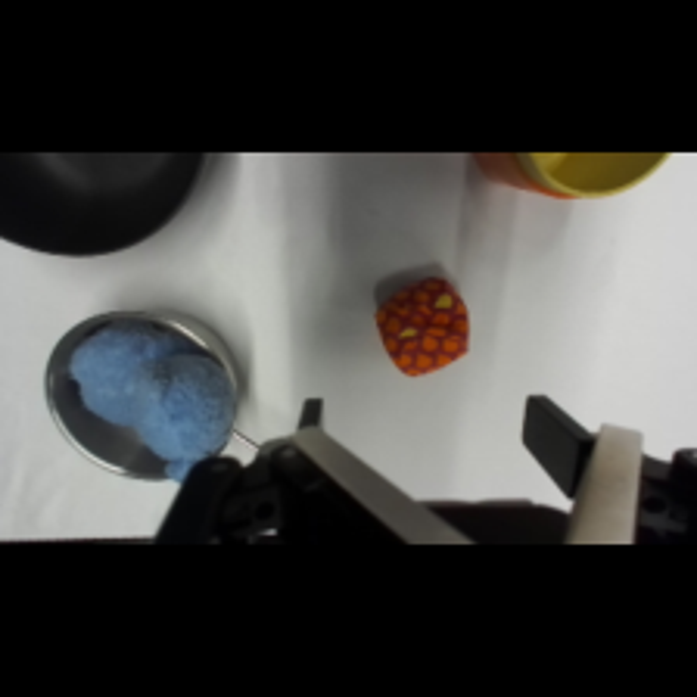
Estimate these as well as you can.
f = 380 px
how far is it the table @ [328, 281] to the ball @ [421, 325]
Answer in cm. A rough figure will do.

Roughly 8 cm.

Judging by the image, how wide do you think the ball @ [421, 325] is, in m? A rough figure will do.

Roughly 0.06 m.

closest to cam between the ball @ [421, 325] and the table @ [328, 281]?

The ball.

